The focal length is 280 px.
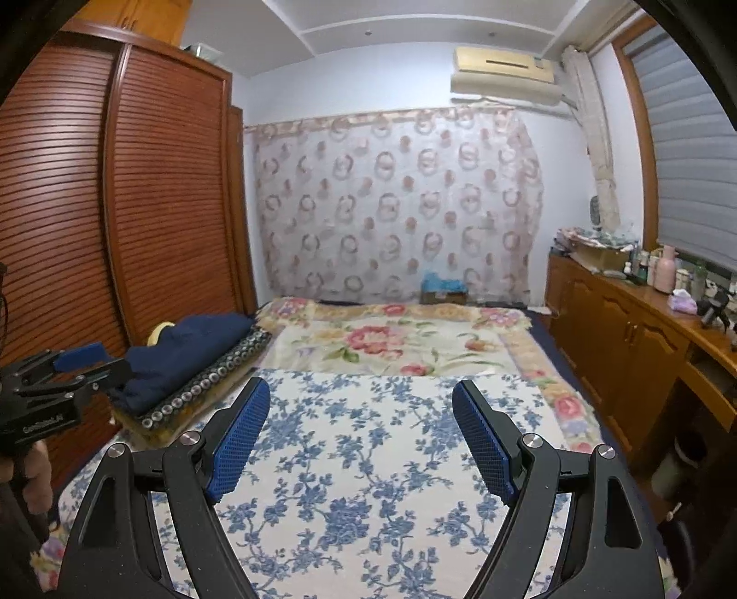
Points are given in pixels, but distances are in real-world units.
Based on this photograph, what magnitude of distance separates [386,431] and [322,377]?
0.17 meters

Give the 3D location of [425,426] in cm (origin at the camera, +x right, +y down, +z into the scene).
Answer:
(9.4, 17.4, 37.7)

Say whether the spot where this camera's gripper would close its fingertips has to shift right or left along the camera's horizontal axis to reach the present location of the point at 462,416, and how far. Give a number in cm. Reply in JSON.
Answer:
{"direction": "right", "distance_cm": 4.0}

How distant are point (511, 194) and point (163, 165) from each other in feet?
6.93

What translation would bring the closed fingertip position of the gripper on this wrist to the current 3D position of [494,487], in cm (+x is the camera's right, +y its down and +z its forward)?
(4.1, 2.0, -6.1)

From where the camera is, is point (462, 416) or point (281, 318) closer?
point (462, 416)

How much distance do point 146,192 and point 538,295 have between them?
2532mm

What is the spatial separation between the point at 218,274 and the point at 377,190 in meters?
1.30

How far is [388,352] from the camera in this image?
3.621 ft

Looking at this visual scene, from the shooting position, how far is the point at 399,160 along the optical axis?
187.8 centimetres

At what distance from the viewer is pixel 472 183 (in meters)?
1.81

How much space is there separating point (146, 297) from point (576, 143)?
285.7 cm

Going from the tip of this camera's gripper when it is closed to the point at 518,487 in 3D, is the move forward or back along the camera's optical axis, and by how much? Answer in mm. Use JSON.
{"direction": "back", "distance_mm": 72}

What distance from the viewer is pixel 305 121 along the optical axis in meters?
1.89

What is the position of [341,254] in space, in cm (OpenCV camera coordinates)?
(-14.8, -40.5, 220.1)

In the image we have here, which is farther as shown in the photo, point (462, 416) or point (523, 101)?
point (523, 101)

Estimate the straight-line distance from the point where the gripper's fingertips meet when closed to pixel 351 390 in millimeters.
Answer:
357

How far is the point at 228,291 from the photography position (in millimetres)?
1340

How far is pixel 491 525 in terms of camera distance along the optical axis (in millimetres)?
209

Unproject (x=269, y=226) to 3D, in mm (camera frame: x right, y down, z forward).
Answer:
(-767, -674, 2238)

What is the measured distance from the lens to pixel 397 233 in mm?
2070

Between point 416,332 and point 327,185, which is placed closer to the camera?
point 416,332

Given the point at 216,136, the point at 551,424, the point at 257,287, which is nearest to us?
the point at 551,424

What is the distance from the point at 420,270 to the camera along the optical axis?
2.12 meters

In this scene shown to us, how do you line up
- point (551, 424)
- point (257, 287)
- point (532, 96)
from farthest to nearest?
point (257, 287) > point (532, 96) > point (551, 424)

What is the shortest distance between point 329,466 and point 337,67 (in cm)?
254.0

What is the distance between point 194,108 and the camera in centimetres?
88.5
